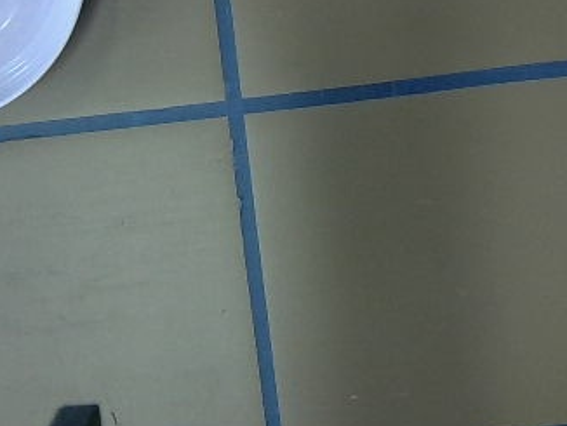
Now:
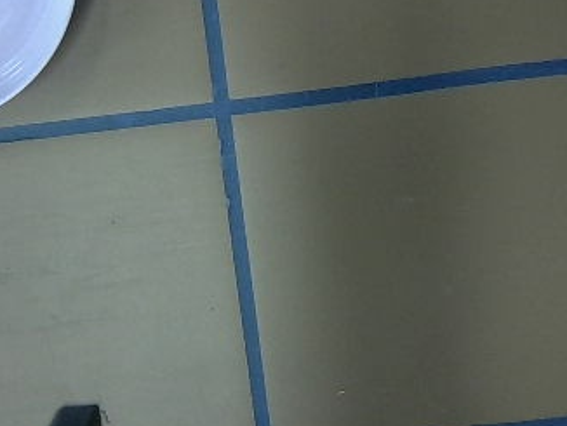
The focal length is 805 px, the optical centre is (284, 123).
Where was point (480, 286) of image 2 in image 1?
[497, 290]
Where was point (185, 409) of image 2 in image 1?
[194, 412]
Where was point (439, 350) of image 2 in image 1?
[454, 355]
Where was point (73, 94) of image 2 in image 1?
[82, 92]
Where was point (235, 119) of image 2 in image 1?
[248, 118]
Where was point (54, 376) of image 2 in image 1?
[62, 377]
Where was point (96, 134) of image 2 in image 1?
[105, 133]
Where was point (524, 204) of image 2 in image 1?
[544, 207]
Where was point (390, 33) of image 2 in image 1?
[408, 31]
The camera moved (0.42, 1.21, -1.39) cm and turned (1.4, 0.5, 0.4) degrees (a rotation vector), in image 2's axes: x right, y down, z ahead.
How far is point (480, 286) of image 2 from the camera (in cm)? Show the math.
Same point in image 1: (497, 290)
Lens distortion: small
Corrected for the turn = (497, 290) rotated by (-1.4, -0.5, -0.4) degrees = (492, 309)
Parallax in y = 309 − 286 = 23 px
Pixels from centre = 309 − 123 = 186 px
Depth = (focal length × move down − pixels from centre × move ahead) / parallax = (805 × 1.21 − 186 × (-1.39)) / 23 = (974.05 − (-258.54)) / 23 = 1232.59 / 23 = 53.6 cm
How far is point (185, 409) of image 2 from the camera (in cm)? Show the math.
Same point in image 1: (194, 412)
Lens distortion: small
Corrected for the turn = (194, 412) rotated by (-1.4, -0.5, -0.4) degrees = (188, 435)
Parallax in y = 435 − 409 = 26 px
Pixels from centre = 435 − 123 = 312 px
Depth = (focal length × move down − pixels from centre × move ahead) / parallax = (805 × 1.21 − 312 × (-1.39)) / 26 = (974.05 − (-433.68)) / 26 = 1407.73 / 26 = 54.1 cm
